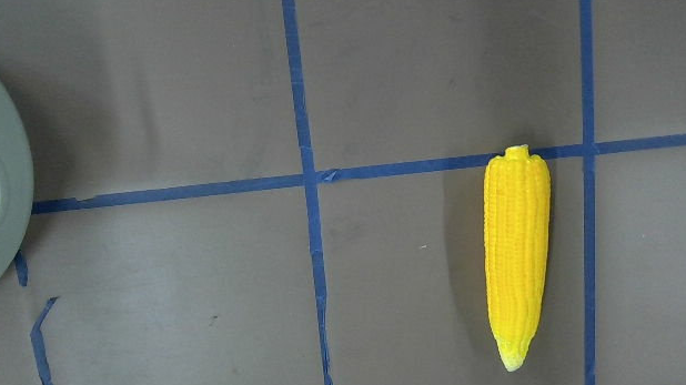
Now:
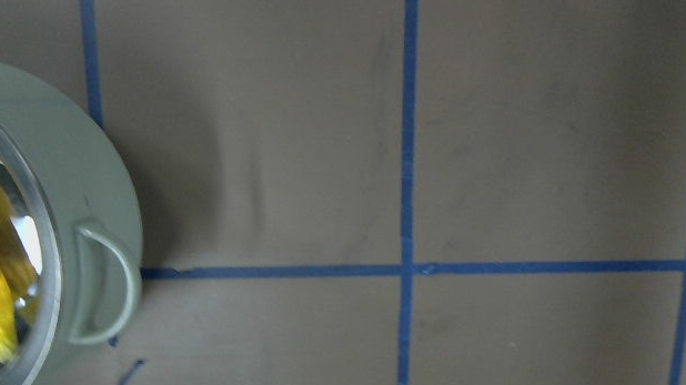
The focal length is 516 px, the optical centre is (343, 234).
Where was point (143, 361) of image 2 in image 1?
[56, 298]
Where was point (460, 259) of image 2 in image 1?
[361, 162]
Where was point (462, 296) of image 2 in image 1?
[368, 201]
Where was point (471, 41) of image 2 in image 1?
out of view
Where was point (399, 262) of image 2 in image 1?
[300, 171]
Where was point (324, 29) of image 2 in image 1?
out of view
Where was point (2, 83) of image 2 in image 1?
out of view
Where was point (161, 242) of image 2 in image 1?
[59, 173]
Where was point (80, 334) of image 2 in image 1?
out of view
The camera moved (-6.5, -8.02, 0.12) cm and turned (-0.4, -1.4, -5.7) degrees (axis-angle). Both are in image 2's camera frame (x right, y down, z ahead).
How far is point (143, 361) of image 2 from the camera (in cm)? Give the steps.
Match in image 1: (56, 298)
Lens distortion: small
With the camera's turn undone = (56, 298) rotated by (0.4, 1.4, 5.7) degrees = (68, 266)
Parallax in y = 266 - 361 = -95 px
Pixels from centre = 266 - 234 = 32 px
Depth = (focal length × move down - pixels from centre × move ahead) / parallax = (516 × (-8.02) - 32 × 0.12) / (-95) = (-4138.32 - 3.84) / (-95) = -4142.16 / (-95) = 43.6 cm
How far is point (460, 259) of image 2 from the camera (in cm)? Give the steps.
Match in image 1: (361, 162)
Lens distortion: small
With the camera's turn undone = (361, 162) rotated by (0.4, 1.4, 5.7) degrees = (381, 161)
Parallax in y = 161 - 259 = -98 px
Pixels from centre = 161 - 234 = -73 px
Depth = (focal length × move down - pixels from centre × move ahead) / parallax = (516 × (-8.02) - (-73) × 0.12) / (-98) = (-4138.32 - (-8.76)) / (-98) = -4129.56 / (-98) = 42.1 cm
